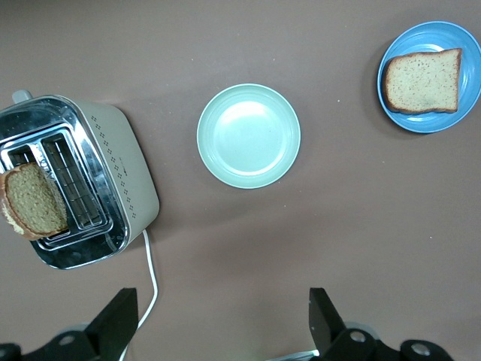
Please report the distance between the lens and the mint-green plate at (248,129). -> 22.7 in
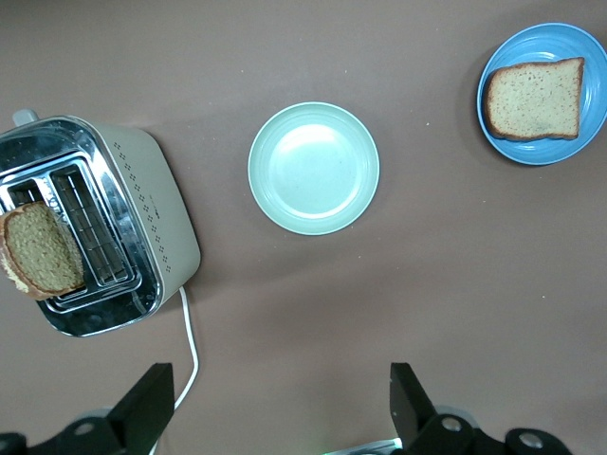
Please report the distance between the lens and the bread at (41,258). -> 15.8 in
